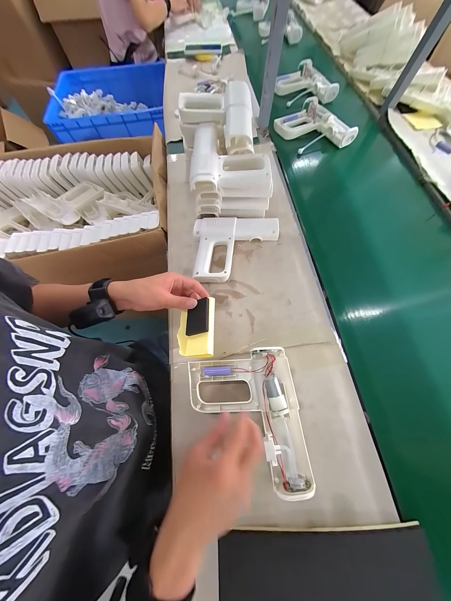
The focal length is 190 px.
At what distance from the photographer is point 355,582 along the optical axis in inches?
10.22

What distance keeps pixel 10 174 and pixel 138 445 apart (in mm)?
930

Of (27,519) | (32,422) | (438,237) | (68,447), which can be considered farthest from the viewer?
(438,237)

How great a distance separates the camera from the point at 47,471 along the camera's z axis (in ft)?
0.64

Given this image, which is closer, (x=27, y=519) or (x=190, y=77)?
(x=27, y=519)

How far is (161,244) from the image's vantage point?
51.5 centimetres

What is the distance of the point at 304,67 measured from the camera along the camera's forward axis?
30.24 inches

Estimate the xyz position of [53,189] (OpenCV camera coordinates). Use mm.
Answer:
(-586, -378, 664)

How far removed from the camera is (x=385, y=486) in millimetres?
310

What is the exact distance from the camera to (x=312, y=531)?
0.934ft

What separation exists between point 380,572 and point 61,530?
398mm

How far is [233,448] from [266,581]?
0.707ft

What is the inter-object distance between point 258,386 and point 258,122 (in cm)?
83.4

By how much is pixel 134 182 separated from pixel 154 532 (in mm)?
872

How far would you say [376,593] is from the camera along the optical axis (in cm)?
25.5

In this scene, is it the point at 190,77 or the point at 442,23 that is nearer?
the point at 442,23

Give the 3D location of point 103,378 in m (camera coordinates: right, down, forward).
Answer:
(-0.204, 0.131, 0.326)

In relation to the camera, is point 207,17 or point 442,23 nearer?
point 442,23

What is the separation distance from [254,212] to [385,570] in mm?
647

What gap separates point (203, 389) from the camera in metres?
0.36

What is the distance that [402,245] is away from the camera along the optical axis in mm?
797

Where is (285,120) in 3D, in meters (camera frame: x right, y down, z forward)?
(0.205, -0.620, 0.670)

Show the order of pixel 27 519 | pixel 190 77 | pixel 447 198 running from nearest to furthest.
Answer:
pixel 27 519
pixel 447 198
pixel 190 77
